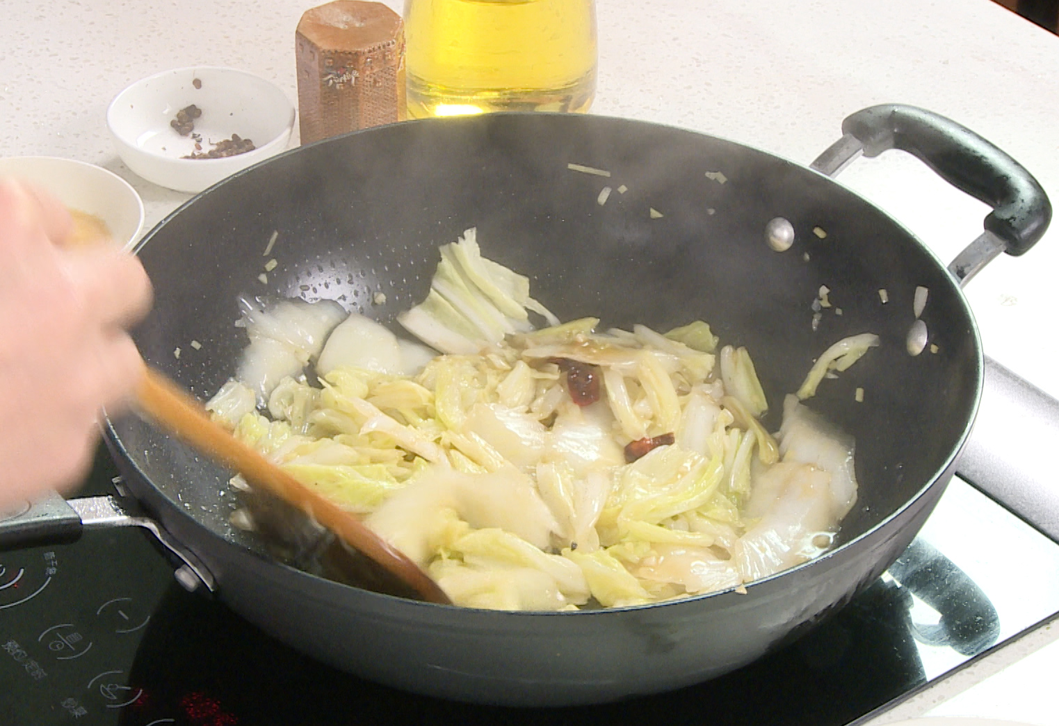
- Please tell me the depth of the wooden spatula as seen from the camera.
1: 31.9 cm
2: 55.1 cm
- 2
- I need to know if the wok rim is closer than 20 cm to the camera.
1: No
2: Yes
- 1
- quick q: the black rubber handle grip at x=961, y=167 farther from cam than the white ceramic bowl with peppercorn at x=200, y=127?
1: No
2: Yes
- 1
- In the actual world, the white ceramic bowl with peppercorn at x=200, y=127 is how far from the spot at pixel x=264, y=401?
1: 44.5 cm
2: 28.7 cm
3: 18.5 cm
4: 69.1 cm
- 3
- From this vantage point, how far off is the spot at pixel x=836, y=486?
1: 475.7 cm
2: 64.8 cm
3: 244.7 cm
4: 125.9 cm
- 2
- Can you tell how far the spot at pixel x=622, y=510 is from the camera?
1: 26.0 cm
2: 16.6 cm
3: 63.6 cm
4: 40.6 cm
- 3
